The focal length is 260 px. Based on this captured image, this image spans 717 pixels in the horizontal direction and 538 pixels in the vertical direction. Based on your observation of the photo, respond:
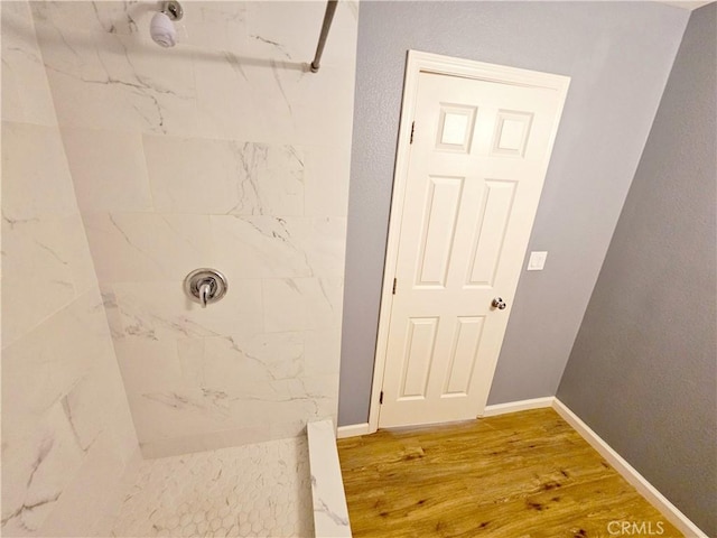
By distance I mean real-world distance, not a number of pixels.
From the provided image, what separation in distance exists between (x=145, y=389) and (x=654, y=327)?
2488 millimetres

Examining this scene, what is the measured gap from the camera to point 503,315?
5.12 feet

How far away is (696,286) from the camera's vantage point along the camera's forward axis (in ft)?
3.98

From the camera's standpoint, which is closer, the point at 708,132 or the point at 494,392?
the point at 708,132

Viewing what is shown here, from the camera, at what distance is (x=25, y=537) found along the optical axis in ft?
2.31

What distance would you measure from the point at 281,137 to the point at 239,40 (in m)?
0.30

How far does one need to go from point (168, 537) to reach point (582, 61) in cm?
266

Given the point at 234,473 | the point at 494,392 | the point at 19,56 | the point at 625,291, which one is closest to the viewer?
the point at 19,56

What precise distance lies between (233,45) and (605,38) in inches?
64.9

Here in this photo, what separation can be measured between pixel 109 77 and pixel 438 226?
53.0 inches

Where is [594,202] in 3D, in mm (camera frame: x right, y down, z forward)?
(1335, -377, 1470)

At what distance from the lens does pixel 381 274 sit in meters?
1.34

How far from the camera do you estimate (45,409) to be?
76cm

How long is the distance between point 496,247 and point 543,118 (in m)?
0.65

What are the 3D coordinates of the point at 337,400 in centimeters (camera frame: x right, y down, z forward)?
(-11, 71, 140)

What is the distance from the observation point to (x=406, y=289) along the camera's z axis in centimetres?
140

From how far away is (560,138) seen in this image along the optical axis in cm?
133

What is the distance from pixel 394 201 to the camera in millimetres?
1226

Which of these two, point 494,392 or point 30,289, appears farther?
point 494,392

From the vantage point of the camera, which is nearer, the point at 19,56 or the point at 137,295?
the point at 19,56

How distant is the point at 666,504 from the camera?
1290 mm

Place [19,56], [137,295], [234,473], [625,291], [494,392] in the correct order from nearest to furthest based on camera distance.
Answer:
[19,56]
[137,295]
[234,473]
[625,291]
[494,392]

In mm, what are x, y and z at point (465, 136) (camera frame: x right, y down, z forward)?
(501, -621, 1215)
